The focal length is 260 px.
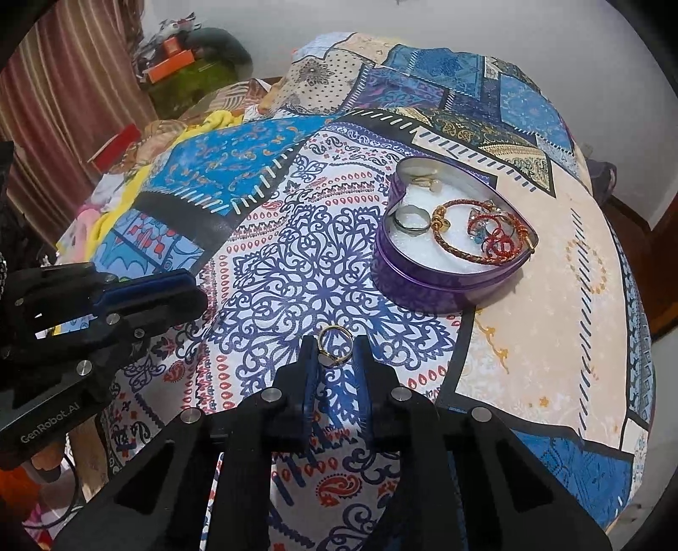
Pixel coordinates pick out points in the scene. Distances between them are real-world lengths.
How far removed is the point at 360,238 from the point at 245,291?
0.07 meters

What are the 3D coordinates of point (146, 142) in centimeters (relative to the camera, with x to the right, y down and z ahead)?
(-67.4, -50.6, 68.7)

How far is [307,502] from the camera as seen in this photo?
0.08 metres

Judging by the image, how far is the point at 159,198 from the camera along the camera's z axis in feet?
0.63

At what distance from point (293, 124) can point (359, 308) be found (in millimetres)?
237

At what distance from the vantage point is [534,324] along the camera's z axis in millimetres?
121

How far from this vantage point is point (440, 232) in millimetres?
130

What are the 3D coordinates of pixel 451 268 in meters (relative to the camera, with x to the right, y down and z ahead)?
(0.054, -0.005, 0.108)

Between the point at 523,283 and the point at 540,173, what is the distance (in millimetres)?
159

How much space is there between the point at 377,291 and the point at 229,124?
62.3cm

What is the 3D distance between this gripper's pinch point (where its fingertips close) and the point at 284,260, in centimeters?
5.8

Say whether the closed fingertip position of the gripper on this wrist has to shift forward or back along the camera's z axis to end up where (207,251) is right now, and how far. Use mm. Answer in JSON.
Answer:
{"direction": "forward", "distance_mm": 36}

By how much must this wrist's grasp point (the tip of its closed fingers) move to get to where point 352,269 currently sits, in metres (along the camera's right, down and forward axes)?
(0.012, -0.043, 0.018)

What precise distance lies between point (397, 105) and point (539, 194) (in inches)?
12.50

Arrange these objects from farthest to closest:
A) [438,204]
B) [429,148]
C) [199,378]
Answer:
[429,148]
[438,204]
[199,378]

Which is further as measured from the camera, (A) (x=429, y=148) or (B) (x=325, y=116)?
(B) (x=325, y=116)

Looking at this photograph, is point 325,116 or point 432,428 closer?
point 432,428

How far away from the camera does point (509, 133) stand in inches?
8.90

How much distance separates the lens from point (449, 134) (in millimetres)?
208

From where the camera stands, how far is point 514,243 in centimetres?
11.6

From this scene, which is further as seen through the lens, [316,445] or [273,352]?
[273,352]

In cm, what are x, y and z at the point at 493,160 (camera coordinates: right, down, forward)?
(15.6, -11.5, 19.6)

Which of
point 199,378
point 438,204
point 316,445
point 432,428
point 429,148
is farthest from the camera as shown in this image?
point 429,148

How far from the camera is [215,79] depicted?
1.13 m

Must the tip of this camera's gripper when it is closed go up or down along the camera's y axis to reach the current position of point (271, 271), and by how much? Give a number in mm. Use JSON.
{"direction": "up", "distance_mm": 42}

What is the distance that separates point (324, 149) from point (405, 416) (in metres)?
0.21

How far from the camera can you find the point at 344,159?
0.20m
